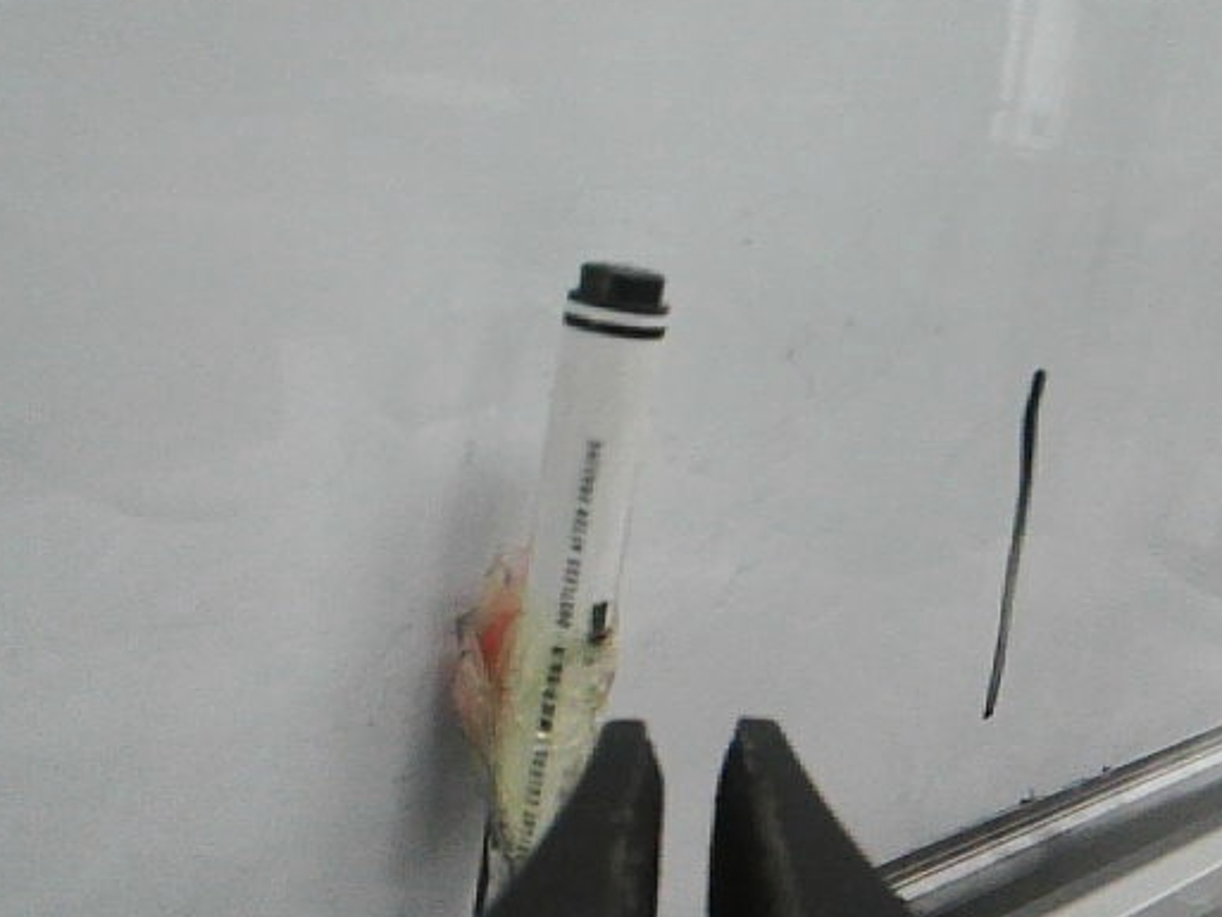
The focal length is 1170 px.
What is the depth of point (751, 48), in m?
0.19
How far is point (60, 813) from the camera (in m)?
0.16
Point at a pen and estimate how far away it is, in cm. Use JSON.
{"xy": [577, 565], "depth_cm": 18.0}
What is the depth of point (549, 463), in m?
0.18
